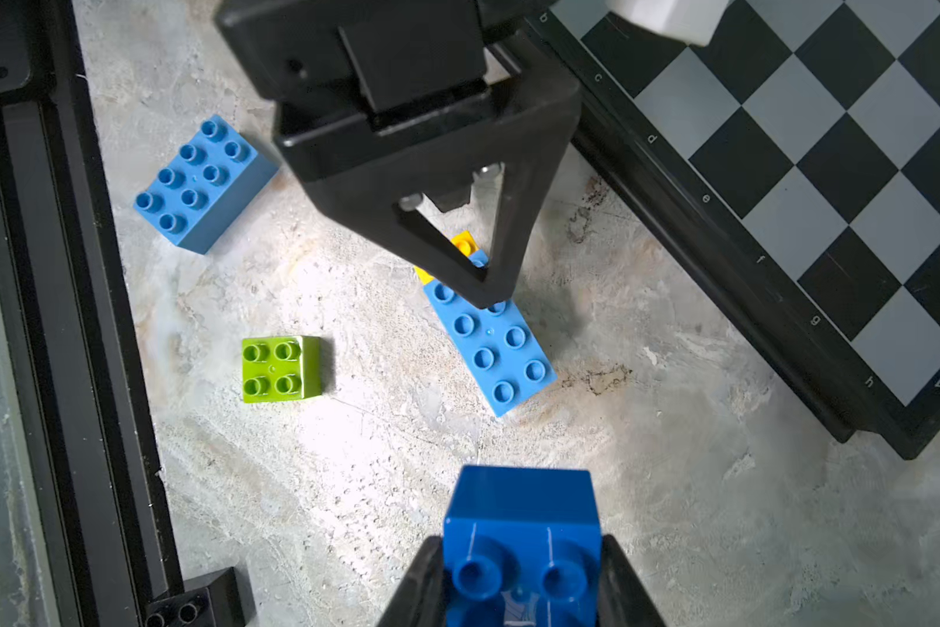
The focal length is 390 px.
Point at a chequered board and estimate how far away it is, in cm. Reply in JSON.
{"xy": [848, 120], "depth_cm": 20.2}
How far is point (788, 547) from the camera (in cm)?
23.2
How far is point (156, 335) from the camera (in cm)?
22.2
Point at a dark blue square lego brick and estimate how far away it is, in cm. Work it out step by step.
Pixel: (197, 195)
Edges: (162, 234), (245, 140)
Size in pixels = sqrt((245 - 162)^2 + (234 - 140)^2) = 125 px
True size: about 6.2 cm
Distance from the camera = focal length * true size / size in pixels = 390 * 6.2 / 125 = 19.3 cm
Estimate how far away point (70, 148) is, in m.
0.223
